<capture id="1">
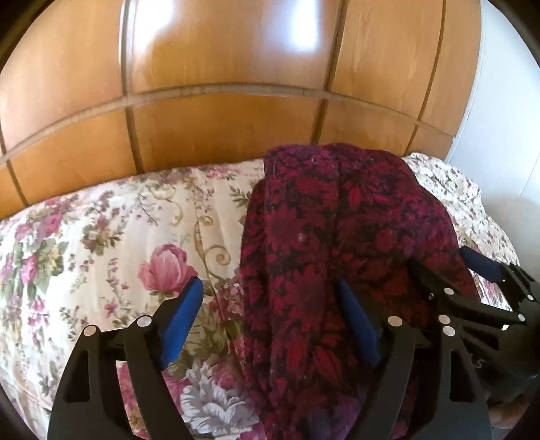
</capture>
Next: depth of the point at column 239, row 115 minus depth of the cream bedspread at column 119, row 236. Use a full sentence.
How much farther the point at column 239, row 115 is than the cream bedspread at column 119, row 236 from the camera: 0.132 metres.
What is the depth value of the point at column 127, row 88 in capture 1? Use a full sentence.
The distance between the camera and the point at column 127, row 88 in capture 1 comes out to 0.242 metres.
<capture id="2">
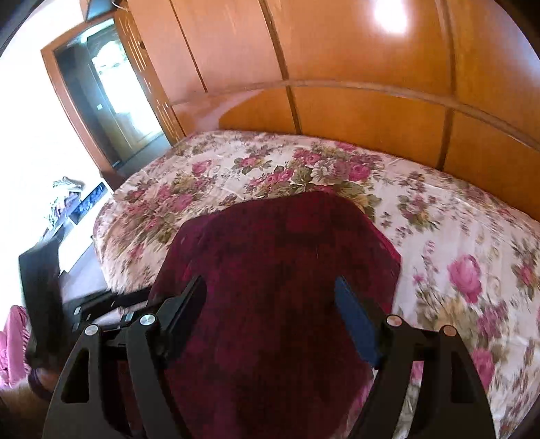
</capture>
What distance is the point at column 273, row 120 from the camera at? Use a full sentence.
The camera is separated from the point at column 273, row 120 by 0.570 metres.
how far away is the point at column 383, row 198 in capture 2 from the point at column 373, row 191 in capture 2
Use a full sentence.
In the real scene, the point at column 373, row 191 in capture 2 and the point at column 383, row 198 in capture 2 are separated by 0.023 metres, point to point.
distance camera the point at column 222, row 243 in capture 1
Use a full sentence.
From the lens, the point at column 222, row 243 in capture 1 is about 0.248 metres away.
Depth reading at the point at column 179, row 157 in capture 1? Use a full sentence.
The point at column 179, row 157 in capture 1 lies at roughly 0.378 metres from the camera.
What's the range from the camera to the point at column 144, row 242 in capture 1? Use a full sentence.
The distance between the camera and the point at column 144, row 242 in capture 1 comes out to 0.229 metres.
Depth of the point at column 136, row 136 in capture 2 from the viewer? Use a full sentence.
The distance between the camera and the point at column 136, row 136 in capture 2 comes out to 2.075 metres.
